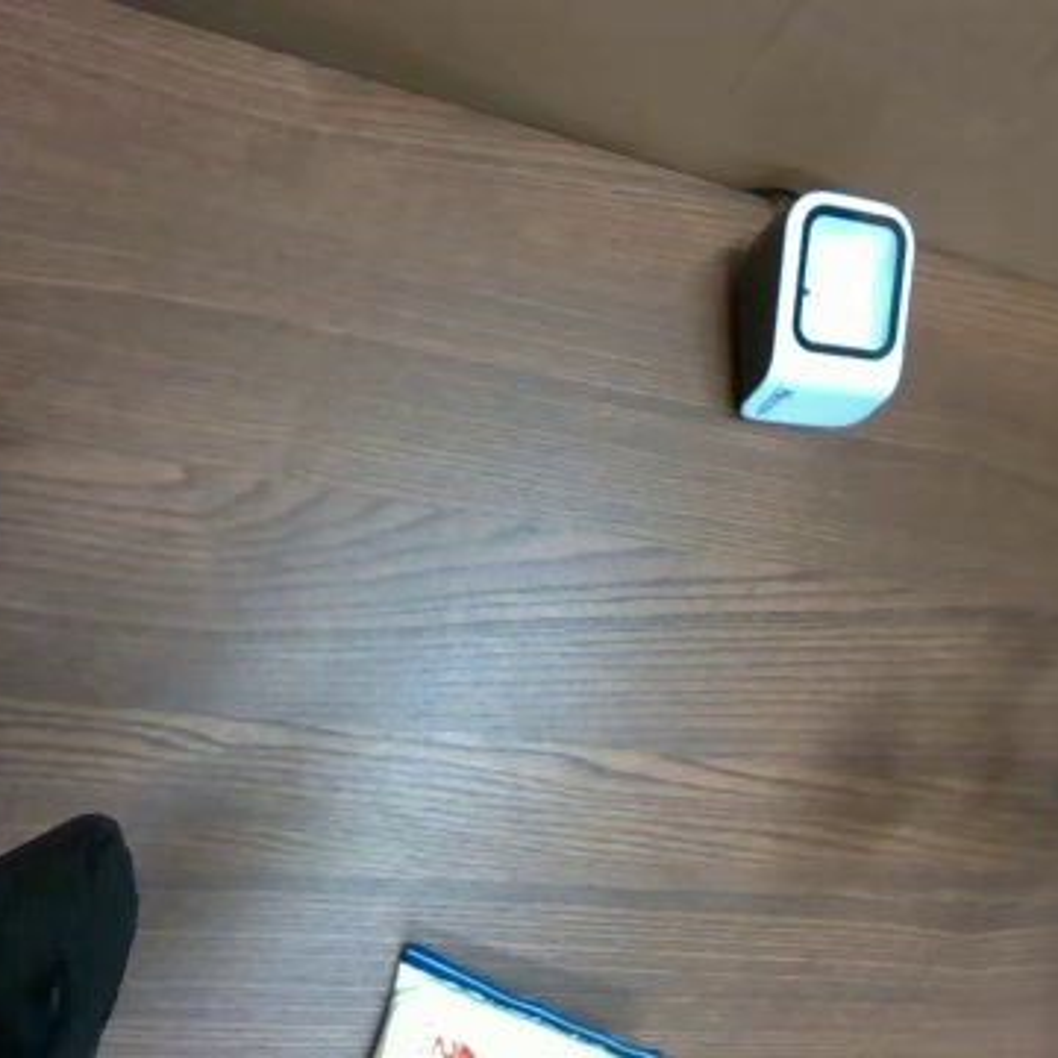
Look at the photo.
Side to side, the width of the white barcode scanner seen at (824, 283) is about 10 cm.
